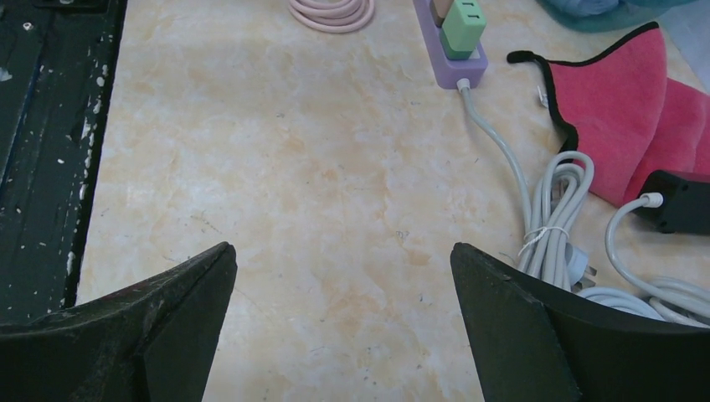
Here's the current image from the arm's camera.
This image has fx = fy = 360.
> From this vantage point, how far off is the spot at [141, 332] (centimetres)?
8.2 cm from the camera.
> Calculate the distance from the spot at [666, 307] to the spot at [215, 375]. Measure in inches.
roughly 14.2 in
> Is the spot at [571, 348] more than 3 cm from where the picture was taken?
Yes
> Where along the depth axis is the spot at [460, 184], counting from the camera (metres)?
Roughly 0.358 m from the viewpoint.
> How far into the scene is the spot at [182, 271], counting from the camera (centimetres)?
About 10.9 cm from the camera.
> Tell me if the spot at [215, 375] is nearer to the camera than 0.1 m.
No
